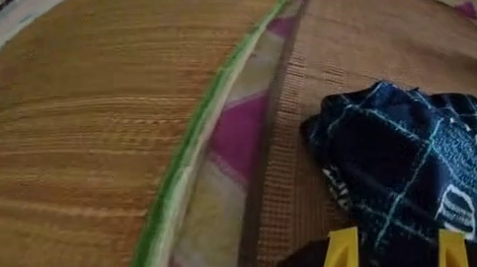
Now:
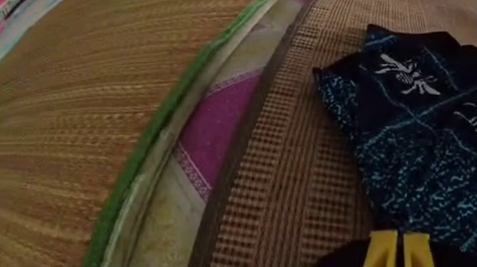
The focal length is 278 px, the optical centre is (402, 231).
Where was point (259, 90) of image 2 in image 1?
[268, 108]
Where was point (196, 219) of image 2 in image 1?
[237, 200]
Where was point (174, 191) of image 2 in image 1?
[212, 182]
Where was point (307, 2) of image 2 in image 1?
[288, 35]
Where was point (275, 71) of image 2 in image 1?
[278, 93]
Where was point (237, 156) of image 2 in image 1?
[264, 155]
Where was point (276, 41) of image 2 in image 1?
[270, 69]
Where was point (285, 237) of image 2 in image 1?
[313, 208]
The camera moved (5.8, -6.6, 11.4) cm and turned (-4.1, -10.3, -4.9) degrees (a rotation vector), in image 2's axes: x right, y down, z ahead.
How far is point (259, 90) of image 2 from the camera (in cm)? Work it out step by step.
Same point in image 1: (268, 108)
Lens distortion: too large to triangulate
Depth: about 30.5 cm
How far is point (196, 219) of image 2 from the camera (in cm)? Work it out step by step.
Same point in image 1: (237, 200)
Lens distortion: too large to triangulate
Depth: about 23.0 cm
